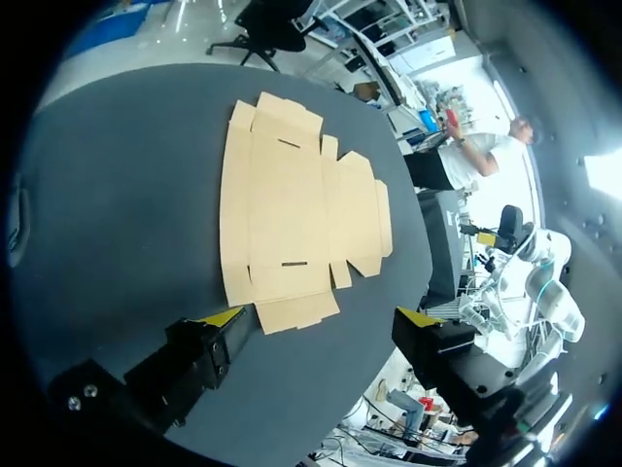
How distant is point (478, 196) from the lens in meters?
3.16

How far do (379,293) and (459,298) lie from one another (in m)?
1.85

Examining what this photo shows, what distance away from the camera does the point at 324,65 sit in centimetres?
184.2

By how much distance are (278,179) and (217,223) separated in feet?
0.38

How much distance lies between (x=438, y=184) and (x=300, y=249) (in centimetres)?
117.5

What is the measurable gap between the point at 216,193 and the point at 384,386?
2320 mm

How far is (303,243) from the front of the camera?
30.2 cm

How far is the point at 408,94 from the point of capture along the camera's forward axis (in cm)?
109.3

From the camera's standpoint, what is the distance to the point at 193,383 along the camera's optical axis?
4.7 cm

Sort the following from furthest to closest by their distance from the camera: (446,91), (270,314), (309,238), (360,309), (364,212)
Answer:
(446,91) → (364,212) → (360,309) → (309,238) → (270,314)

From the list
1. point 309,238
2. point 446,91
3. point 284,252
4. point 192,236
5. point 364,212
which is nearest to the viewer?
point 192,236

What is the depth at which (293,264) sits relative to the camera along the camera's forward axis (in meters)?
0.28

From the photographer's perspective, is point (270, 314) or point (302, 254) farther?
point (302, 254)

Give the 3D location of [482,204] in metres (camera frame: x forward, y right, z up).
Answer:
(3.110, 3.265, 0.712)

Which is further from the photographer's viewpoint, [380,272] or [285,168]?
[380,272]

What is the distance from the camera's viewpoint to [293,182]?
30.5cm

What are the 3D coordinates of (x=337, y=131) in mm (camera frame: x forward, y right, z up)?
(416, 41, 245)

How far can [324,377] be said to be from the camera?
0.28 metres

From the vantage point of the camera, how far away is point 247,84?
0.864 ft

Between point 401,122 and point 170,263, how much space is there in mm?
3615

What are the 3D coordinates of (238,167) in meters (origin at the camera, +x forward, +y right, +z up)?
(0.243, -0.107, 0.095)

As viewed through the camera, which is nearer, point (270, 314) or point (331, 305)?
point (270, 314)

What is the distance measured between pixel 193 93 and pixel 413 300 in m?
0.72
